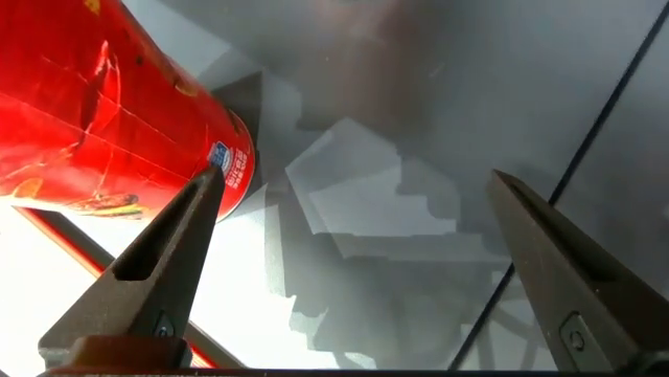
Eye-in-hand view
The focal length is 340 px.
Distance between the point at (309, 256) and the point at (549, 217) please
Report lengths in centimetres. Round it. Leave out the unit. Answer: 11
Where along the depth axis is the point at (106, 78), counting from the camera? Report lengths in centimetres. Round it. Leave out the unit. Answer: 8
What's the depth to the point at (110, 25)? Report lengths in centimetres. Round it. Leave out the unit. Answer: 8
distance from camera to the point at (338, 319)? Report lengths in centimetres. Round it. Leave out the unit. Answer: 16
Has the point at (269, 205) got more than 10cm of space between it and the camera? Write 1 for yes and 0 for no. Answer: 1
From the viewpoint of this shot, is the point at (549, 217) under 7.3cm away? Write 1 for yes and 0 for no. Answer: 0
